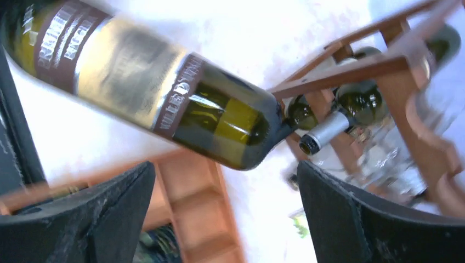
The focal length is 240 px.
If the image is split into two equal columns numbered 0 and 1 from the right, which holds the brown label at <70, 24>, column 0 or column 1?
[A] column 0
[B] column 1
B
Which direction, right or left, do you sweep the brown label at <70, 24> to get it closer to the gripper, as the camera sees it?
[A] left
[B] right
B
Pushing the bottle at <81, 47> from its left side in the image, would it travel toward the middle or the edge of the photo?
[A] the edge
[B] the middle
B
